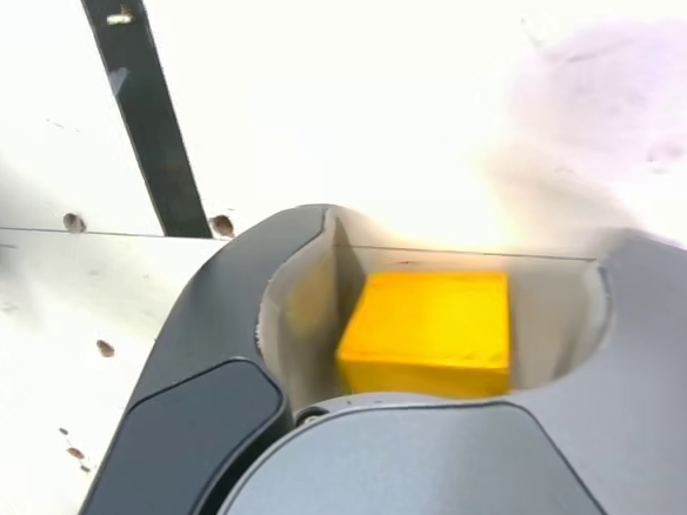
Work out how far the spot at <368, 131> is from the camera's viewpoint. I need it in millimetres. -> 121
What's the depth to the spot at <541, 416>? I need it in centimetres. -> 6.0
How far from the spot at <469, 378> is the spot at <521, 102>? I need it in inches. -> 2.6
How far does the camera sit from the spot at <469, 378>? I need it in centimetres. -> 10.6
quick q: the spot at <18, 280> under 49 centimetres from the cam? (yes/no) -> yes
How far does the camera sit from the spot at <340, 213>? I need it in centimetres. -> 13.6
